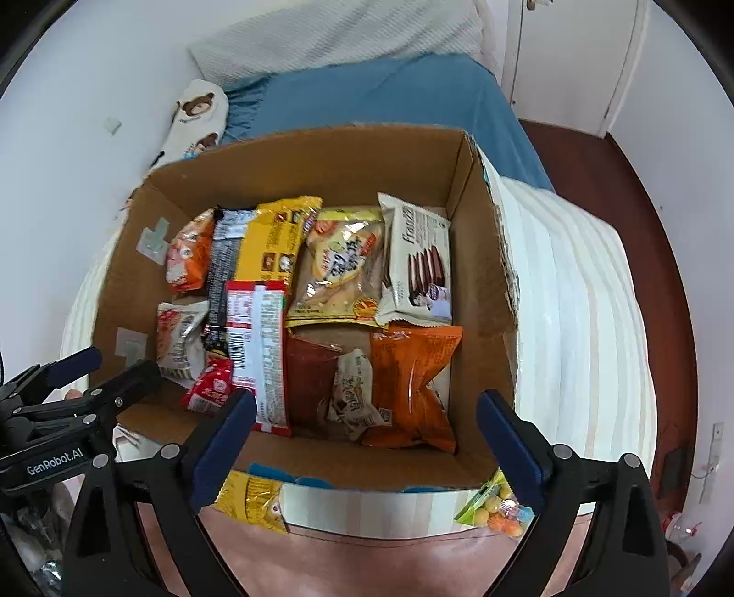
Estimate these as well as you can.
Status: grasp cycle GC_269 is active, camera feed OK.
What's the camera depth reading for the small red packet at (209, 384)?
9 inches
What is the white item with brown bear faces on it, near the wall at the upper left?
It looks like a pillow or cushion with a bear print.
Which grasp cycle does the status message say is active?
GC_269
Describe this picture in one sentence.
An open cardboard box filled with assorted snack packets sits on a bed in a white-walled room, with black gripper parts in the foreground.
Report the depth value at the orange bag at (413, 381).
8 inches
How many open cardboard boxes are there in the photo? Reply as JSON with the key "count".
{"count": 1}
